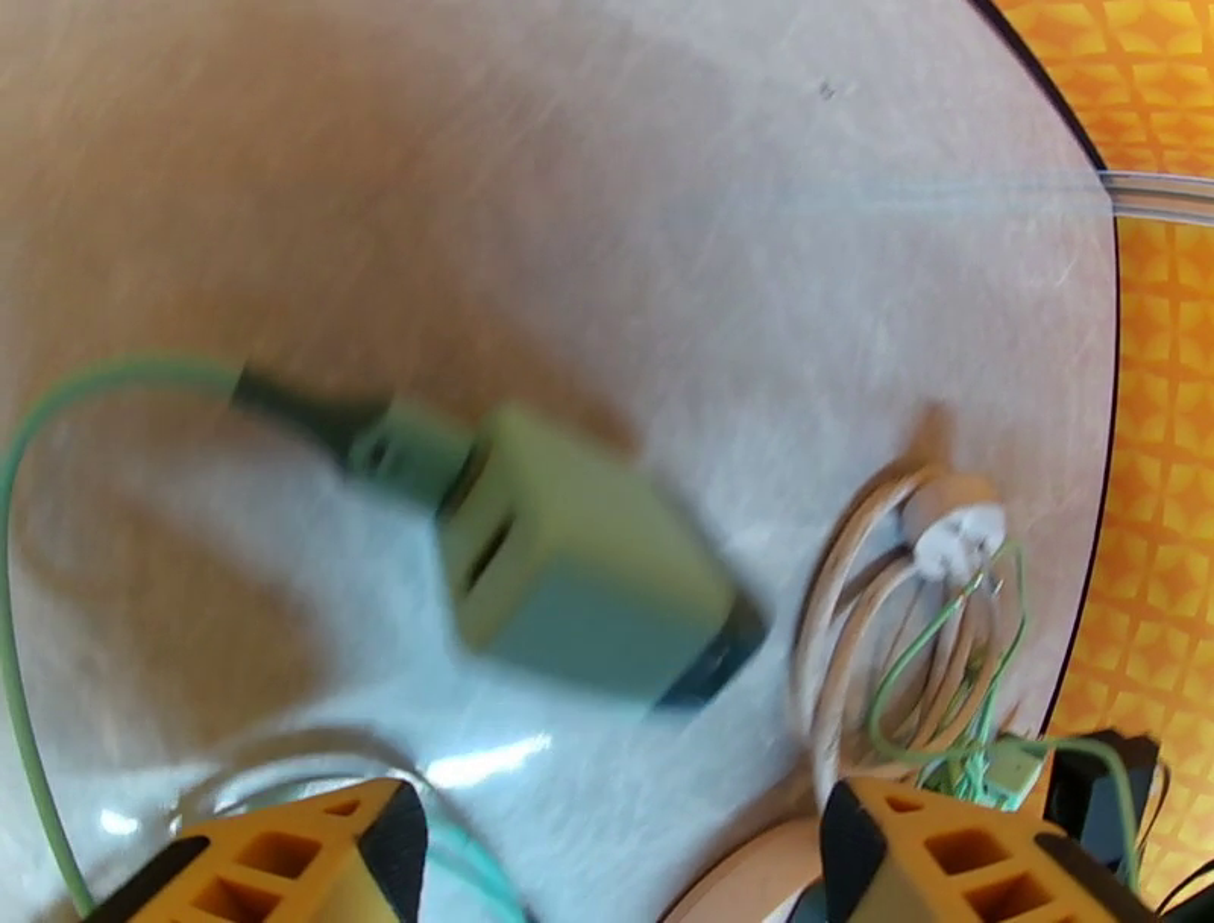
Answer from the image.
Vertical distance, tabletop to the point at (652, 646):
40 millimetres.
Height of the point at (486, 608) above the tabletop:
33 millimetres.
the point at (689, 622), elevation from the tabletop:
42 millimetres.
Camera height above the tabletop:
108 millimetres.
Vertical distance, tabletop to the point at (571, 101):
0 millimetres.
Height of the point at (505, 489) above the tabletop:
27 millimetres.
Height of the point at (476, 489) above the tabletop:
20 millimetres.
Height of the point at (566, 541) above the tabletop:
40 millimetres.
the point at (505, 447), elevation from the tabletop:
21 millimetres.
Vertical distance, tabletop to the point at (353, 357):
0 millimetres.
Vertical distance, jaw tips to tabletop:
45 millimetres.
